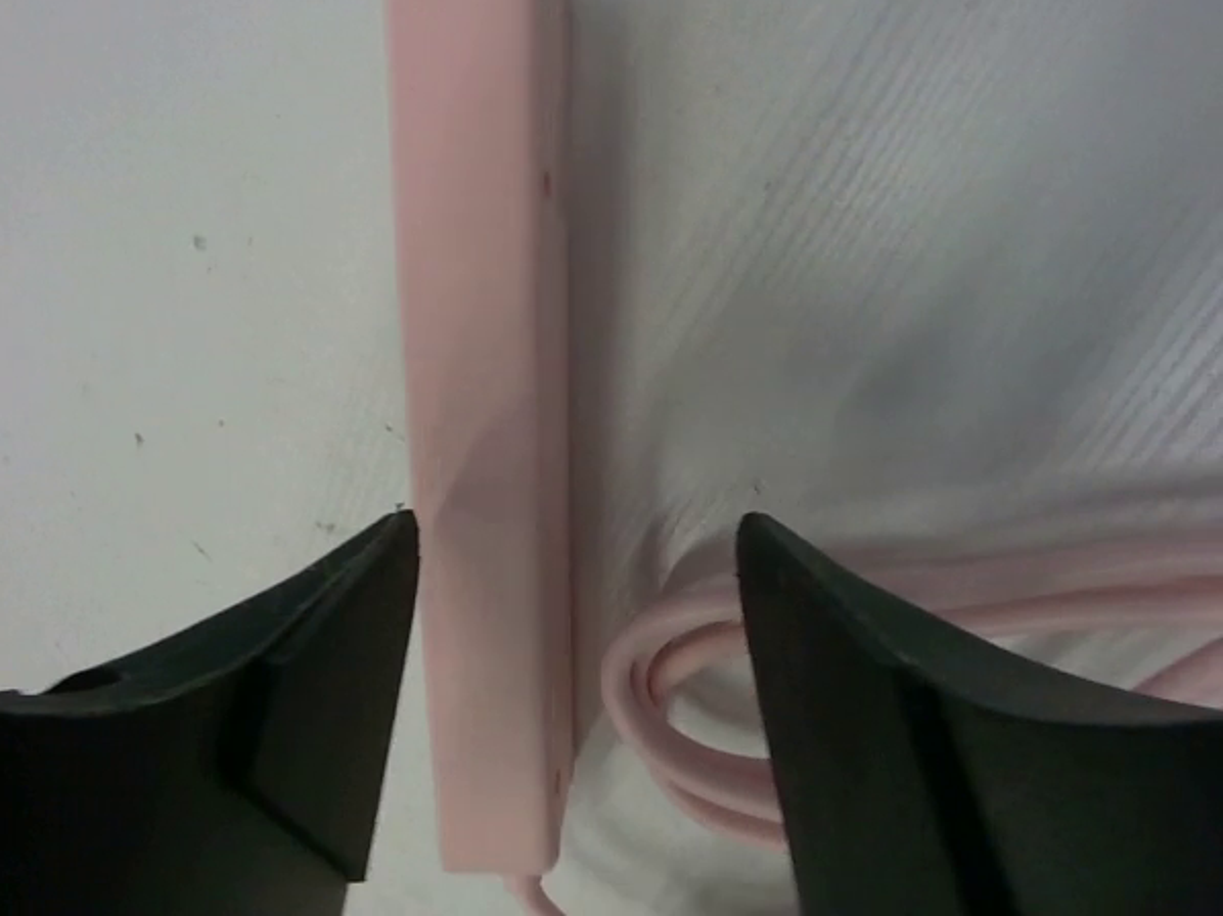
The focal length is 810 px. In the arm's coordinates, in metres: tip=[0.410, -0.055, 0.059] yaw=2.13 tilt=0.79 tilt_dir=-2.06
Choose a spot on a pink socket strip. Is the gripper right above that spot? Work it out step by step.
Pink socket strip: pixel (475, 1)
Spot straight below the gripper: (668, 476)
Offset right in the image: about -0.018 m
Offset up in the image: about 0.094 m
Image right, in the arm's axes = (cos(yaw), sin(yaw)) = (cos(2.13), sin(2.13)) = (-0.531, 0.848)
Image up, in the arm's axes = (-sin(yaw), cos(yaw)) = (-0.848, -0.531)
Move = offset right * image right + offset up * image up = -0.018 * (-0.531, 0.848) + 0.094 * (-0.848, -0.531) = (-0.070, -0.065) m
Target = tip + move = (0.410, -0.055) + (-0.070, -0.065) = (0.340, -0.120) m
Distance to move = sqrt((-0.070)^2 + (-0.065)^2) = 0.096 m
Lined up (within 0.02 m)? 0.096 >= 0.02, so no
